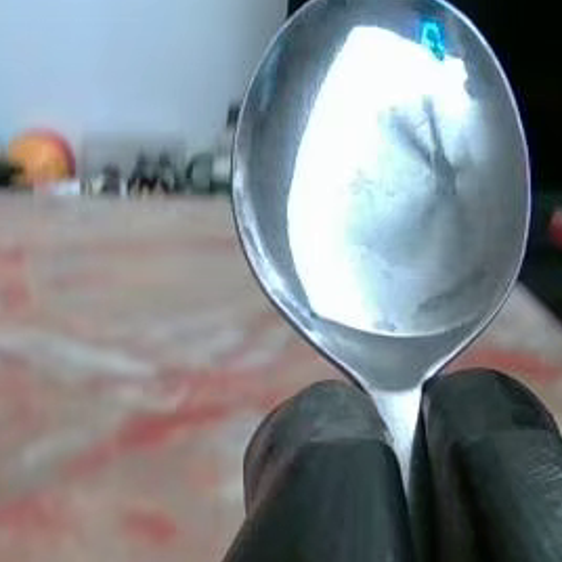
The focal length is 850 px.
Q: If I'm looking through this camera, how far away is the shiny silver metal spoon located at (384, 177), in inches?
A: 4.5 in
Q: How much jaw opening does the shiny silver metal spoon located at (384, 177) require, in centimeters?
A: 4.6 cm
